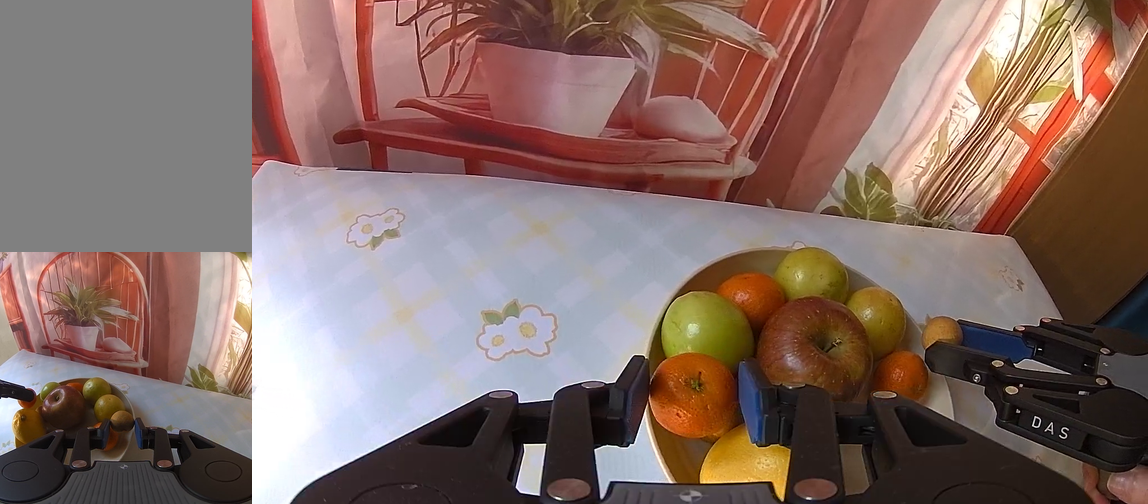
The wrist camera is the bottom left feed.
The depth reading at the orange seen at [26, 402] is eighteen centimetres.
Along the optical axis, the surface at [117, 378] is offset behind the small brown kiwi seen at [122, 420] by nineteen centimetres.
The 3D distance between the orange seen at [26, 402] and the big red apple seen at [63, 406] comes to six centimetres.
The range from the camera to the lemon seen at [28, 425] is fifteen centimetres.
